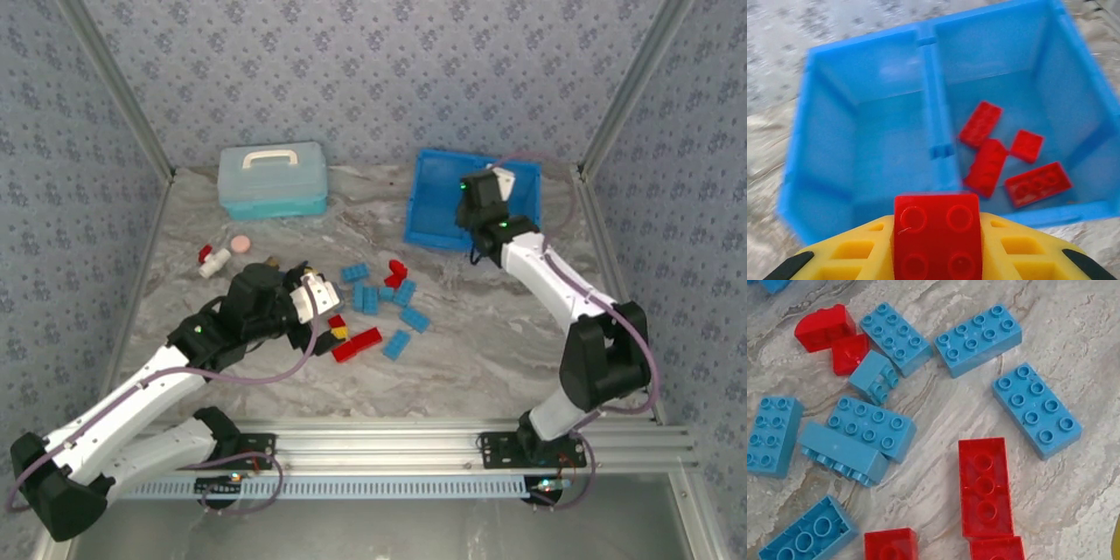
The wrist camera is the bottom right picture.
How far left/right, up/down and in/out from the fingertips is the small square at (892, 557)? 0.4 cm left, then 15.5 cm down, then 12.8 cm forward.
